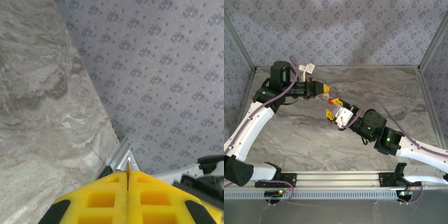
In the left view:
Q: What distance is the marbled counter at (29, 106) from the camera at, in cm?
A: 48.2
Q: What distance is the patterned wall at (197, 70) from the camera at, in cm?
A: 65.0
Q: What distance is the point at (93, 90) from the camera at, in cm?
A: 74.3
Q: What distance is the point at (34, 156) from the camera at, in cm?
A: 45.6
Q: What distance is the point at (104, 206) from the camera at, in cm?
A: 7.3
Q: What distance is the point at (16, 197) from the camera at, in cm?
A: 39.6
